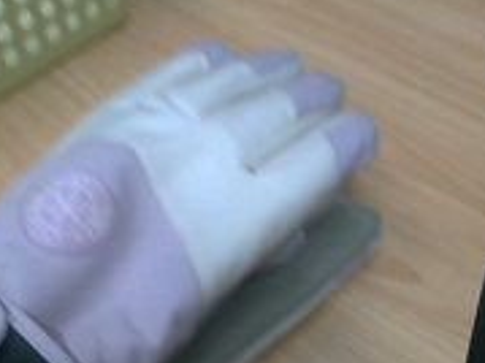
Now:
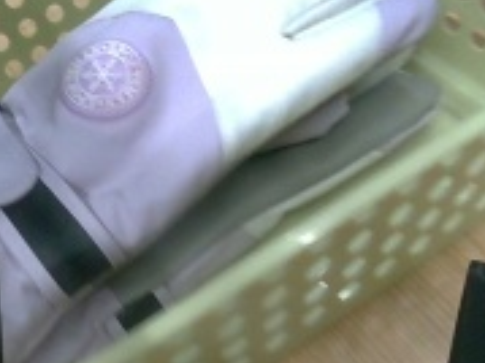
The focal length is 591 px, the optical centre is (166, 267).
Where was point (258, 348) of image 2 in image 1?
out of view
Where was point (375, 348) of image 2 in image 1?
out of view
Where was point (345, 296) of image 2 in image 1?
out of view
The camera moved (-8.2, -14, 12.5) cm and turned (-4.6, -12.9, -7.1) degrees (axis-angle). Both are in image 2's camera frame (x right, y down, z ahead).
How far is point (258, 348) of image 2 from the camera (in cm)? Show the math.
In image 1: out of view, so can't triangulate
Depth by eye ≈ 18.6 cm
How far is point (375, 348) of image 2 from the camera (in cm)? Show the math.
In image 1: out of view, so can't triangulate
Depth by eye ≈ 20.5 cm
